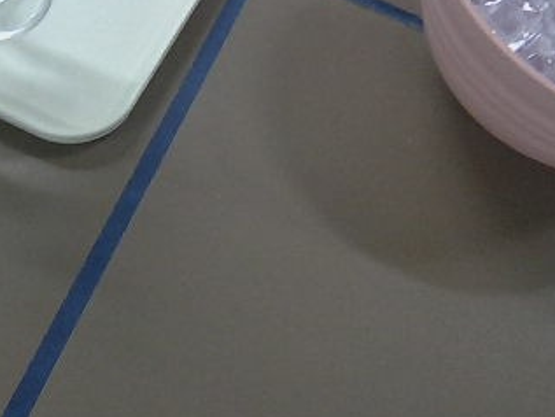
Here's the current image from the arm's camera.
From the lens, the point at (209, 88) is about 42 cm away.
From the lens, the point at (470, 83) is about 37 cm away.
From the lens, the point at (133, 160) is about 39 cm away.
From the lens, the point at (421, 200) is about 41 cm away.
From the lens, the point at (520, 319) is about 39 cm away.
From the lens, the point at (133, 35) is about 42 cm away.
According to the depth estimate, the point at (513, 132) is 37 cm from the camera.
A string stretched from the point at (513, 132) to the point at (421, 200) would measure 6 cm.
